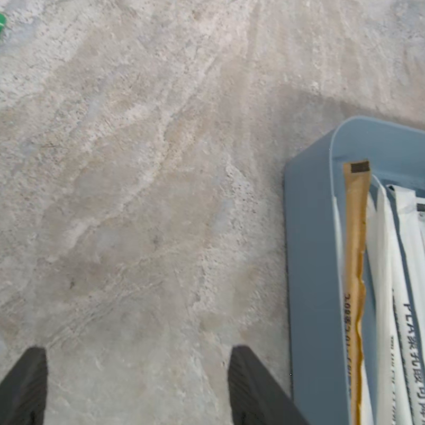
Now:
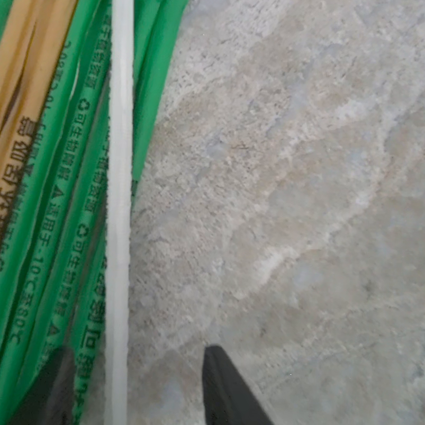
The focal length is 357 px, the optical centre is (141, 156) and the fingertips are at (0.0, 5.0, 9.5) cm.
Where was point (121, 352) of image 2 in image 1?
out of view
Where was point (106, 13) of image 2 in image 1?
out of view
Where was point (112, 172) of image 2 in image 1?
out of view
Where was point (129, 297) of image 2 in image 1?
out of view
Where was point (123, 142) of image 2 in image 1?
out of view
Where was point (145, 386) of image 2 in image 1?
out of view
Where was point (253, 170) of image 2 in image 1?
[60, 162]
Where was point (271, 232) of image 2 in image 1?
[77, 208]
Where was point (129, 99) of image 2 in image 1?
out of view
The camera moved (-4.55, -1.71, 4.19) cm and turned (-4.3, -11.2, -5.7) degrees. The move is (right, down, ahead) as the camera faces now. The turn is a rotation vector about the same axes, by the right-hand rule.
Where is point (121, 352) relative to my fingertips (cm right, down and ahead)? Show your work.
In image 1: out of view, so can't triangulate
Depth: about 11.0 cm
Right of the camera: about -0.6 cm
Down from the camera: about 5.6 cm
Offset = (right, down, depth) - fingertips = (-0.6, 5.6, 11.0) - (0.0, 5.0, 9.5) = (-0.6, 0.6, 1.5) cm
Between the fingers? maybe
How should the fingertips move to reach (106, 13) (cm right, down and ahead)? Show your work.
In image 1: out of view, so can't triangulate
Depth: about 12.8 cm
Right of the camera: about -1.3 cm
Down from the camera: about -4.8 cm
Offset = (right, down, depth) - fingertips = (-1.3, -4.8, 12.8) - (0.0, 5.0, 9.5) = (-1.3, -9.8, 3.3) cm
Between the fingers? no
